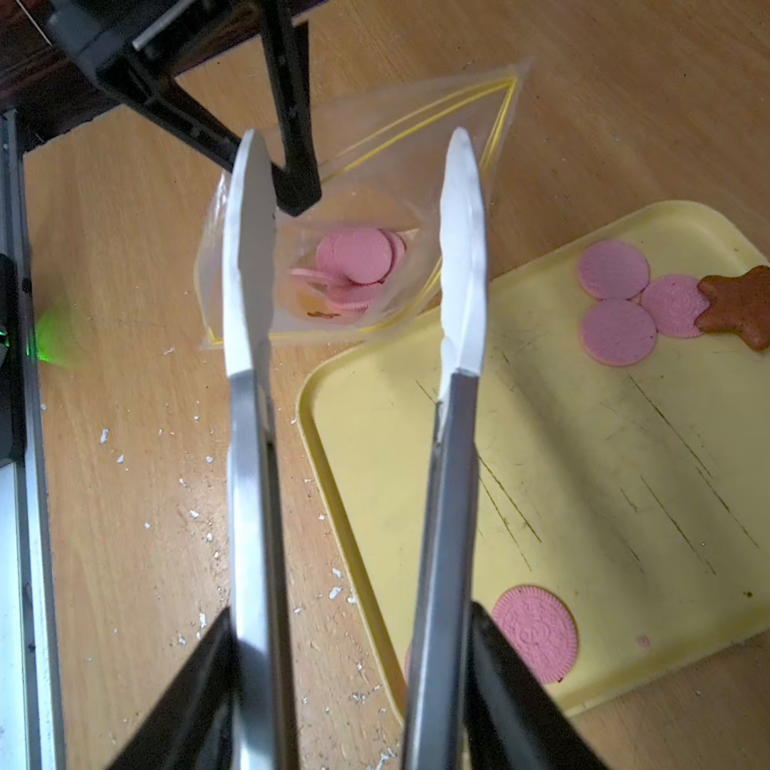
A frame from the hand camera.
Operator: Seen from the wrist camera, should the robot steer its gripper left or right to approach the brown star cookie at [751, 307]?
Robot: right
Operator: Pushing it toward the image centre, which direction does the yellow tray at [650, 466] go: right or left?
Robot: left
